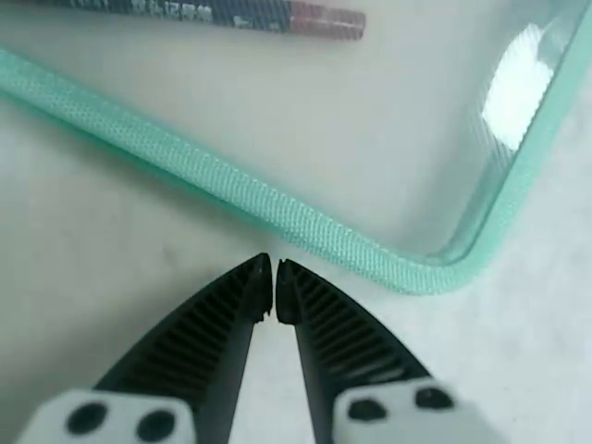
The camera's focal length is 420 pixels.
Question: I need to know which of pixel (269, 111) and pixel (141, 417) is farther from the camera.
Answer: Pixel (269, 111) is more distant.

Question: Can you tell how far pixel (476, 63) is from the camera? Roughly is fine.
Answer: About 18 cm.

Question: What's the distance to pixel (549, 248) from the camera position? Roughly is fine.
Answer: 17 cm, roughly.

